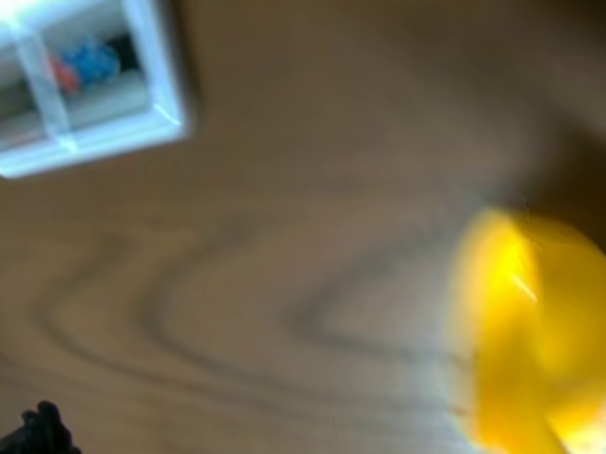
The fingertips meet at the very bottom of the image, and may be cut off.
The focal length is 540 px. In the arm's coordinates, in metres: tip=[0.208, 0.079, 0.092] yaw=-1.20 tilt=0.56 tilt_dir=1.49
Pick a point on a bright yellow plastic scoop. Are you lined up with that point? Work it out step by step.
Bright yellow plastic scoop: at (540, 292)
Going straight down, the gripper lands at: (481, 295)
Gap right in the picture: about 0.021 m
Gap up in the picture: about 0.006 m
Picture right, in the arm's axes = (cos(yaw), sin(yaw)) = (cos(-1.20), sin(-1.20)) = (0.362, -0.932)
Picture up, in the arm's axes = (-sin(yaw), cos(yaw)) = (0.932, 0.362)
Move = gap right * picture right + gap up * picture up = 0.021 * (0.362, -0.932) + 0.006 * (0.932, 0.362) = (0.013, -0.017) m
Goal = tip + move = (0.208, 0.079) + (0.013, -0.017) = (0.221, 0.062) m
Length of the move = sqrt(0.013^2 + (-0.017)^2) = 0.021 m
Lined up (within 0.02 m)? 0.021 >= 0.02, so no
